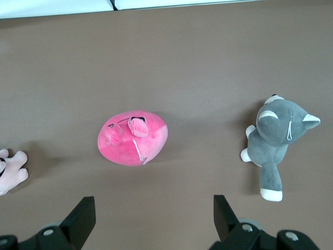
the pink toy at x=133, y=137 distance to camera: 18.4 inches.
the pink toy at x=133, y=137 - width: 7.0 inches.
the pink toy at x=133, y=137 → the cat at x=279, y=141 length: 13.9 inches.
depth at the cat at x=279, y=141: 19.3 inches.
